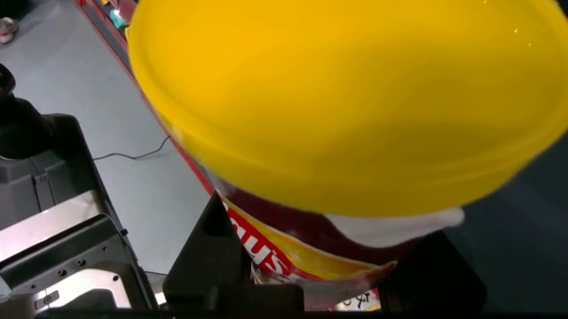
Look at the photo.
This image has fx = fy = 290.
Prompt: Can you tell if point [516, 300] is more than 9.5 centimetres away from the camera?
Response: yes

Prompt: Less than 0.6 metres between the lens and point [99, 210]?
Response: yes

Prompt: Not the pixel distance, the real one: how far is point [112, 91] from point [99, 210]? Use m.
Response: 1.480 metres

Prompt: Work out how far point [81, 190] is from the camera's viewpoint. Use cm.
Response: 44.6 centimetres

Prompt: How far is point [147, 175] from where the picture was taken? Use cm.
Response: 137.5 centimetres

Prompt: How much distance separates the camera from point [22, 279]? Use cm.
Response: 39.1 centimetres

